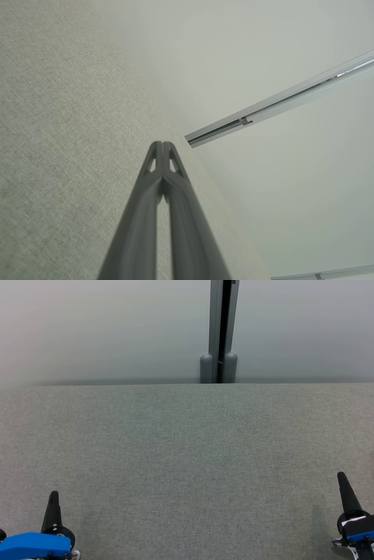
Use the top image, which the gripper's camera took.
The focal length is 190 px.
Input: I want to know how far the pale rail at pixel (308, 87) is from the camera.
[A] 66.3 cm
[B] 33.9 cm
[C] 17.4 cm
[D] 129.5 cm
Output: A
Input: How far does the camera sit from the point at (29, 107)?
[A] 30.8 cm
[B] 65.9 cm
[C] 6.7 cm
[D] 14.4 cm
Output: D
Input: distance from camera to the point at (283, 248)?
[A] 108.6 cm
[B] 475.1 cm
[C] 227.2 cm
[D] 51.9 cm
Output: A
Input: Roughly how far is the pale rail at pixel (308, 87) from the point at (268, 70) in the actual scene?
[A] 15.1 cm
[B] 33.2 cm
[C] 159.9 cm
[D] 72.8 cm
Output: A
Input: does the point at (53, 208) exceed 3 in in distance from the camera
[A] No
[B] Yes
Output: B
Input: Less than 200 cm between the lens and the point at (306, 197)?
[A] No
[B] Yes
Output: B
